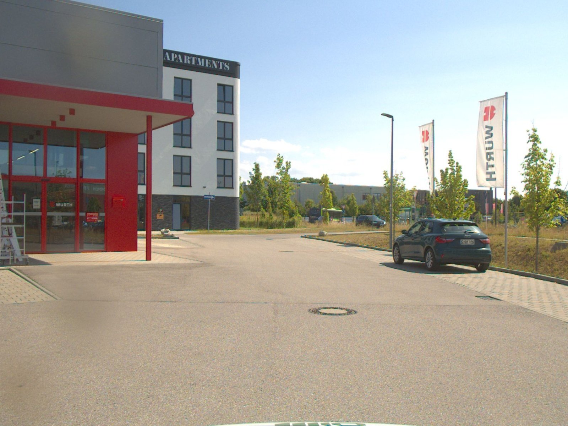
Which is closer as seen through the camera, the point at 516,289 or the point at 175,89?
the point at 516,289

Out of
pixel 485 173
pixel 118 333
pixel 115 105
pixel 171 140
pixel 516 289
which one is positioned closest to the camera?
pixel 118 333

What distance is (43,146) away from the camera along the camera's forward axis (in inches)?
738

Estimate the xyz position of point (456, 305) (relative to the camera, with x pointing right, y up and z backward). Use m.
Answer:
(2.89, -1.48, -9.60)

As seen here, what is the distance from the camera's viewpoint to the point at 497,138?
25.6 m

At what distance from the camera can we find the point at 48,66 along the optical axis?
595 inches

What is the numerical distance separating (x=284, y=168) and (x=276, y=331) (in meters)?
48.3

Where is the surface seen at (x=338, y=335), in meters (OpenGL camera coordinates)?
(0.68, -1.46, -7.14)

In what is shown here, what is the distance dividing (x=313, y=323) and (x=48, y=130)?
561 inches

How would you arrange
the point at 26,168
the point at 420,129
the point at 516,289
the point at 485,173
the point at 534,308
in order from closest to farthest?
the point at 534,308, the point at 516,289, the point at 26,168, the point at 485,173, the point at 420,129

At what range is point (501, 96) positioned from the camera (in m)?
25.6

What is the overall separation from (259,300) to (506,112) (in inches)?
760

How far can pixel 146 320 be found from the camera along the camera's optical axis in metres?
8.02

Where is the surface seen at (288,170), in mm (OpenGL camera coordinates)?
(408, 3905, -55541)

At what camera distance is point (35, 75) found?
14.9 metres

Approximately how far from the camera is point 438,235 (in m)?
15.8

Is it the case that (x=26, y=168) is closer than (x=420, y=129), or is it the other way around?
(x=26, y=168)

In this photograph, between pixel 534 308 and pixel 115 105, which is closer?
pixel 534 308

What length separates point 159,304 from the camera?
927 cm

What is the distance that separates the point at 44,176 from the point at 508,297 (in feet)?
48.2

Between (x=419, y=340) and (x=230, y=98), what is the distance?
46990 mm

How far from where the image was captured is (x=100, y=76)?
15.9 metres

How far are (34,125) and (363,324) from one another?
47.9 ft
